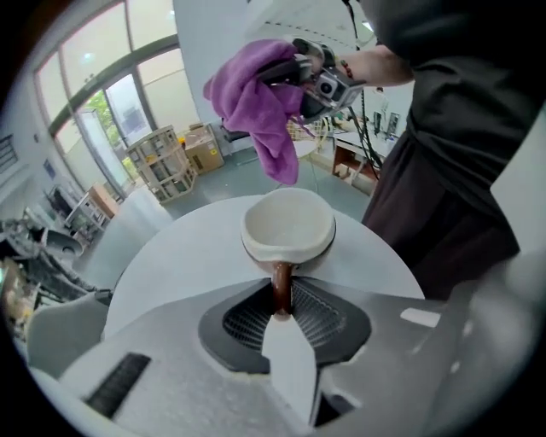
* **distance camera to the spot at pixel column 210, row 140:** 1.68 meters
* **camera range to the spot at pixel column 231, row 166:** 1.91 meters
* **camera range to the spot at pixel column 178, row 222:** 0.22 meters
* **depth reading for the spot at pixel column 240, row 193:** 1.44 meters
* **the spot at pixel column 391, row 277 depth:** 0.12 meters
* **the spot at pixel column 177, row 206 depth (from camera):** 1.42 meters
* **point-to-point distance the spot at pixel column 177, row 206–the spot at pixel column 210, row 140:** 1.11 meters
